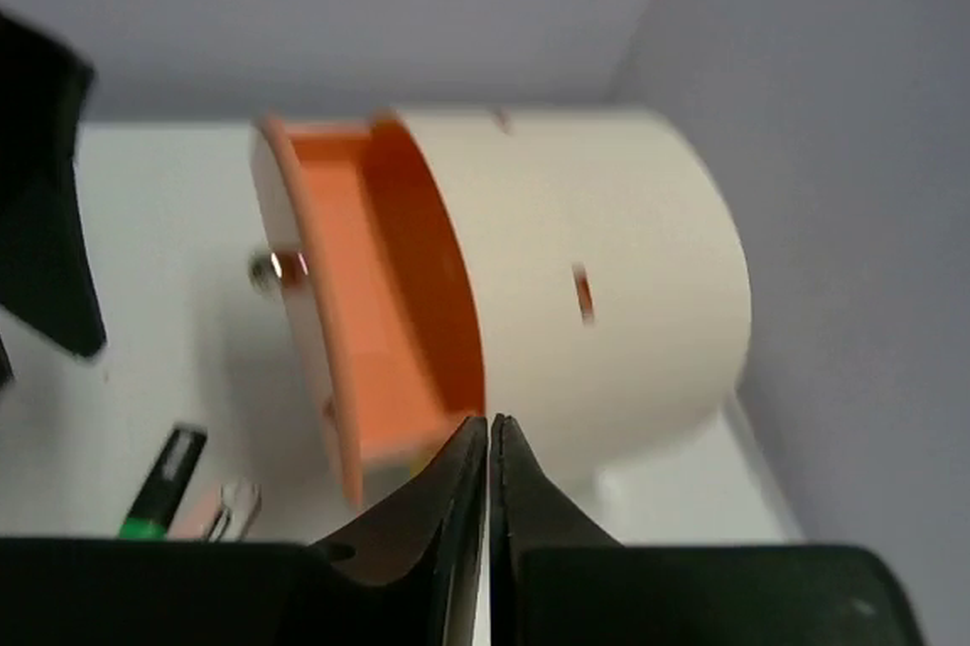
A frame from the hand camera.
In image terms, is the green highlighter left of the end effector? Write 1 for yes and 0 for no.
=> 1
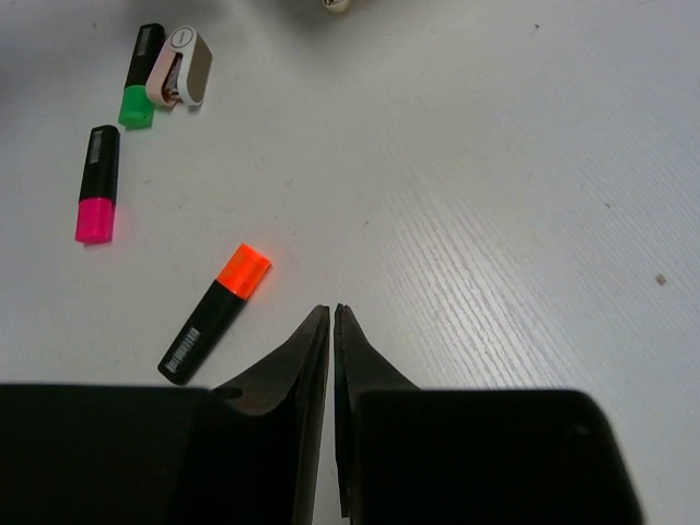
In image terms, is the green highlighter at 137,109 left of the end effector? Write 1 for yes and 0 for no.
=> 1
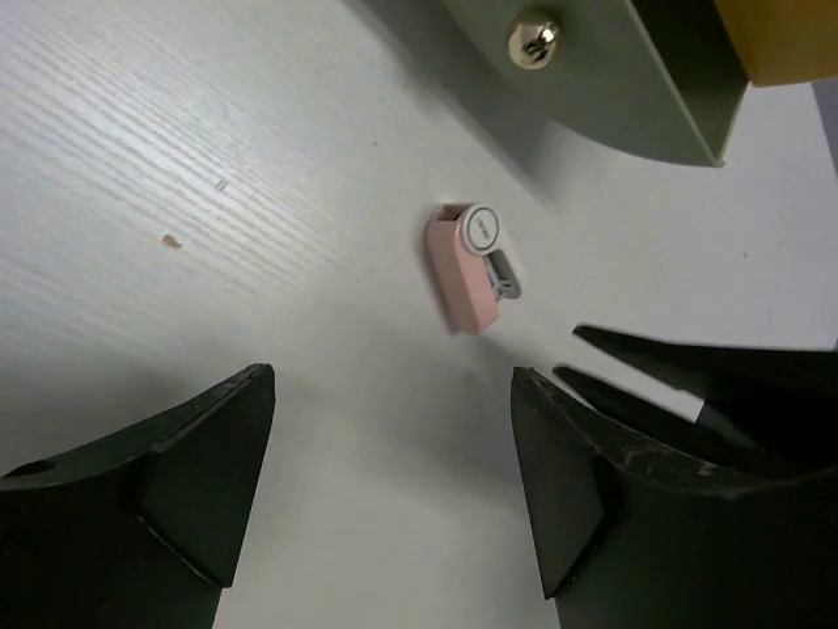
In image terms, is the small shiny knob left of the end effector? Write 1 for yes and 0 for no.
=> 0
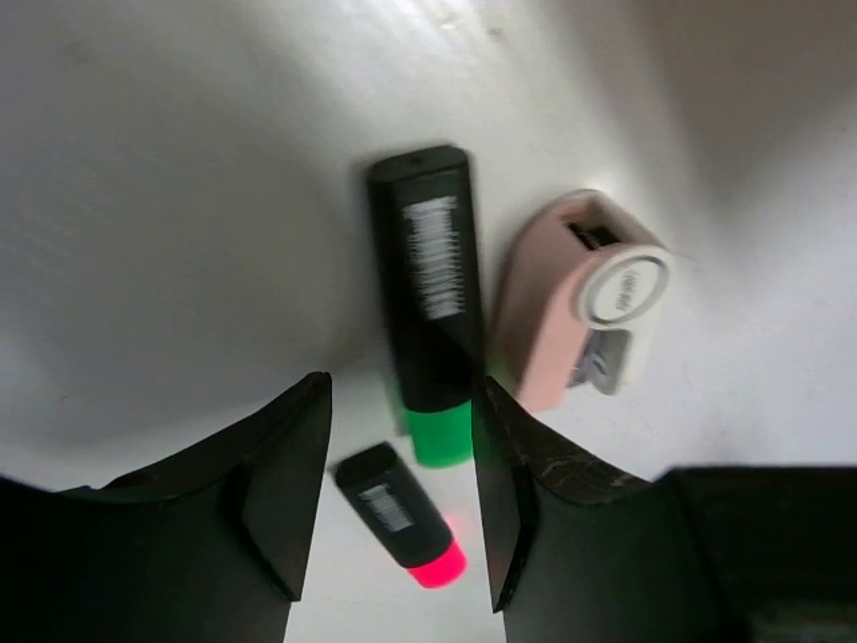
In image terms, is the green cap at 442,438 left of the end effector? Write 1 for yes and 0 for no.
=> 0
